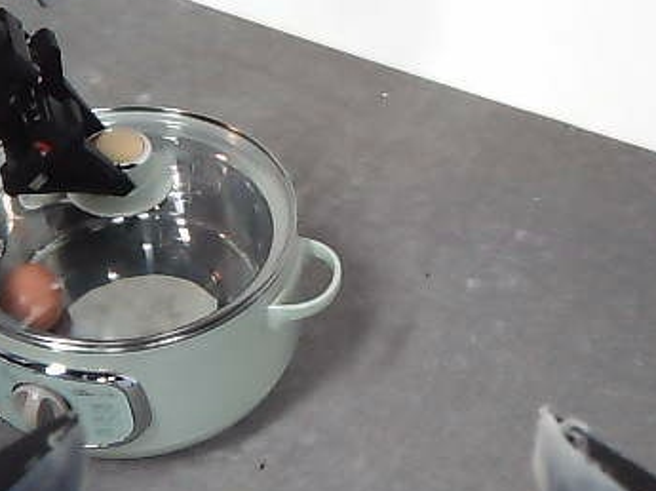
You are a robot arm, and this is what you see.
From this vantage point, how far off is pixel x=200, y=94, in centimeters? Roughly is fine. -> approximately 90 cm
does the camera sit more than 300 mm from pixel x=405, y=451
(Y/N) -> Y
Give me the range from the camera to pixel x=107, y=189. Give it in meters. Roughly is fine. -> approximately 0.53 m
